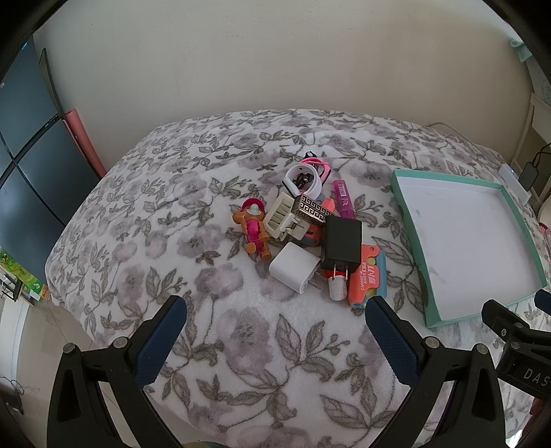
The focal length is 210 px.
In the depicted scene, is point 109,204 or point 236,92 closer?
point 109,204

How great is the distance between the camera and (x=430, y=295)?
0.170 meters

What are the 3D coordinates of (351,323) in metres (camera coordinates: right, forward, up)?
(0.080, 0.196, -0.089)

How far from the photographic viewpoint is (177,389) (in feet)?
0.557

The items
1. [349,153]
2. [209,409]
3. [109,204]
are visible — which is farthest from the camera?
[109,204]

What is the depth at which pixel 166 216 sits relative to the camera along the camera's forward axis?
33.7 cm

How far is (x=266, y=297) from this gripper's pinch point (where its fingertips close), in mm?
104

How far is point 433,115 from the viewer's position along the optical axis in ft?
1.304

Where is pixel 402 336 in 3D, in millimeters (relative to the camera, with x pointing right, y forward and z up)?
(53, 69, -41)

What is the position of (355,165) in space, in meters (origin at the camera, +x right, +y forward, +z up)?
(0.136, 0.324, 0.119)

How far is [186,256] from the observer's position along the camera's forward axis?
0.277 m

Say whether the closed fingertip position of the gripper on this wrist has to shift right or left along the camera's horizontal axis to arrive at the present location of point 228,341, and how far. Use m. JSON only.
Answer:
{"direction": "left", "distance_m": 0.048}

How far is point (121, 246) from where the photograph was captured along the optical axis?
1.029 ft

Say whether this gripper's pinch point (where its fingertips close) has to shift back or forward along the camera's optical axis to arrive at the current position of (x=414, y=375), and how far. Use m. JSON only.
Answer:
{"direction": "back", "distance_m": 0.077}

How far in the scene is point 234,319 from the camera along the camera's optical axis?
0.218m

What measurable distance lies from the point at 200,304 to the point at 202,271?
0.045 metres

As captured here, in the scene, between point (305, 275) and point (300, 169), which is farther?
point (300, 169)

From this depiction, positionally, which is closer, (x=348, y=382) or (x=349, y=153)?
(x=348, y=382)

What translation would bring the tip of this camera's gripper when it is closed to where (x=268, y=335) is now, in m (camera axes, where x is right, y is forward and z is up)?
(-0.006, 0.072, -0.067)

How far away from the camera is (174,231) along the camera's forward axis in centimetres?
31.1

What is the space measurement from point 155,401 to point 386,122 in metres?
0.694

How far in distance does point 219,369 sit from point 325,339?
11.5cm

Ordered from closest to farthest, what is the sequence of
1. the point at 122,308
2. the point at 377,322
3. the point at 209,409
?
the point at 377,322, the point at 209,409, the point at 122,308

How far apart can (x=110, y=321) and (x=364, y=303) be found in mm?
344

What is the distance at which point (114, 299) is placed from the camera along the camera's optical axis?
0.821 feet

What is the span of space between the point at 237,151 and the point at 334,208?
0.258 m

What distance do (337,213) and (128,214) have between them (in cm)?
40.3
